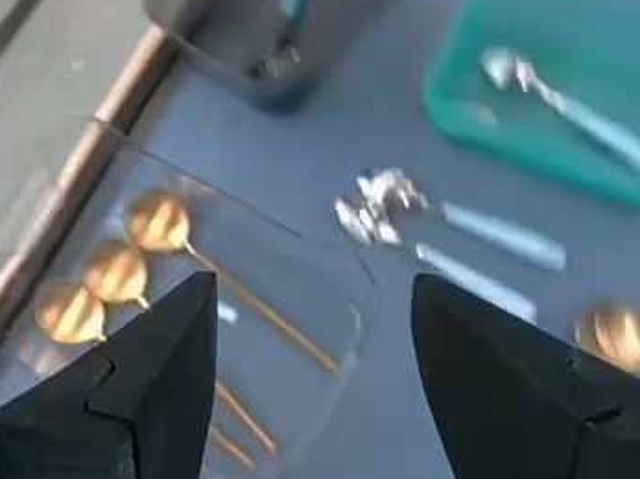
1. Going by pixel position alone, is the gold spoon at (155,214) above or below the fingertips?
above
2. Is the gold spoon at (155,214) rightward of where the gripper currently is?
no
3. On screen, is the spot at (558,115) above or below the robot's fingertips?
above
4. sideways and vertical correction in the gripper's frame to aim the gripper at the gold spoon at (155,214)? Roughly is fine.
left 4 in and down 5 in
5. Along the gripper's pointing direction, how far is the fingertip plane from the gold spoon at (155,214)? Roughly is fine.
14 in
